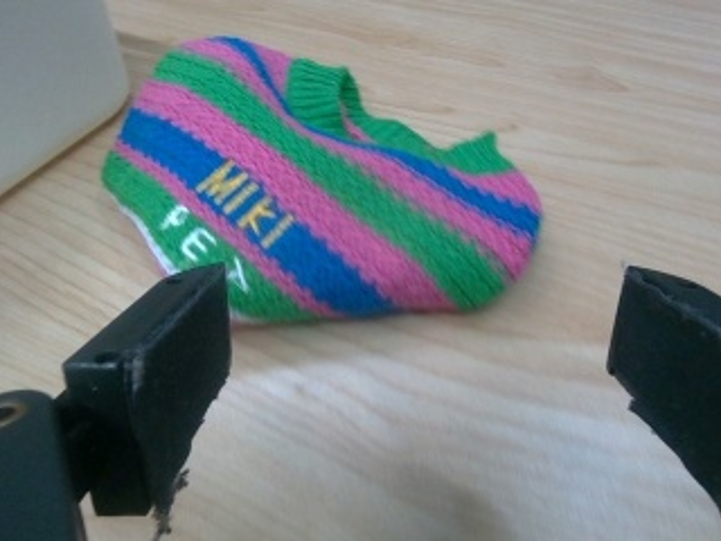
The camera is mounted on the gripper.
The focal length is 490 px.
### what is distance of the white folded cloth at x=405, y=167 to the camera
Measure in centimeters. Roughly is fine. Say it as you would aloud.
Not visible.

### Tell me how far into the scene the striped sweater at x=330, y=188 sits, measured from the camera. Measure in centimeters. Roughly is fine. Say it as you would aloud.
Sixteen centimetres.

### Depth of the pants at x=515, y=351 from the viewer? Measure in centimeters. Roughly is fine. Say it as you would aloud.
Pants not visible.

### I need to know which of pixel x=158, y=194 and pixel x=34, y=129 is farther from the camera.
Pixel x=34, y=129.

